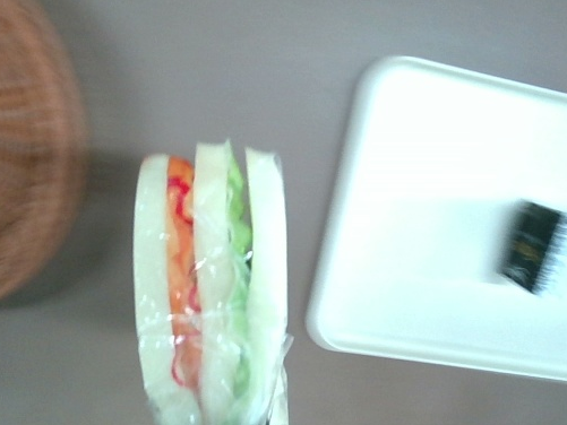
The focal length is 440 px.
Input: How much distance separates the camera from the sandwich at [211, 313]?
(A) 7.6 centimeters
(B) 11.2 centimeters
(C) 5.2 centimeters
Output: B
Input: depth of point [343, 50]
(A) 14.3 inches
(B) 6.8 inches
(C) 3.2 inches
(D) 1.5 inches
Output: A
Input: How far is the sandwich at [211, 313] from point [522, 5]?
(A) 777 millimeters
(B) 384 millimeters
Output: B
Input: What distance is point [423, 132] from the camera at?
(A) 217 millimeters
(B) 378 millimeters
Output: B
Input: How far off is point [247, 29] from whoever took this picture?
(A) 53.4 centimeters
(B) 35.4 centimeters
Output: B
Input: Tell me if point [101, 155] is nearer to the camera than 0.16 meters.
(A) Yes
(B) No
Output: B
